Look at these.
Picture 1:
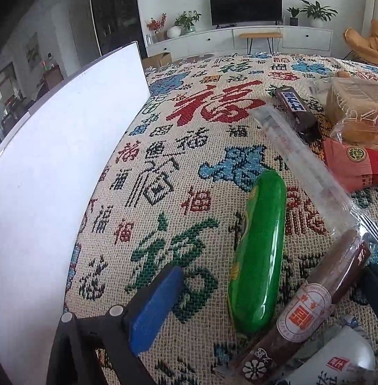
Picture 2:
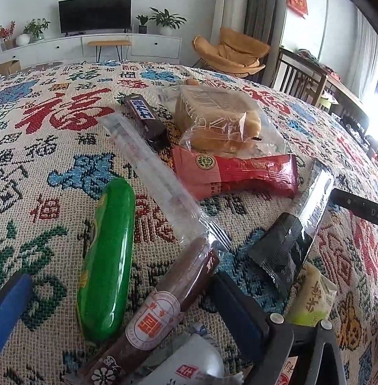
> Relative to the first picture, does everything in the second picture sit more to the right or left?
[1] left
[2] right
[1]
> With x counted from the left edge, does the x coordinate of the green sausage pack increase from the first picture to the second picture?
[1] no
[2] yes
[1]
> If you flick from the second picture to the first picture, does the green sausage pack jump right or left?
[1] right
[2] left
[1]
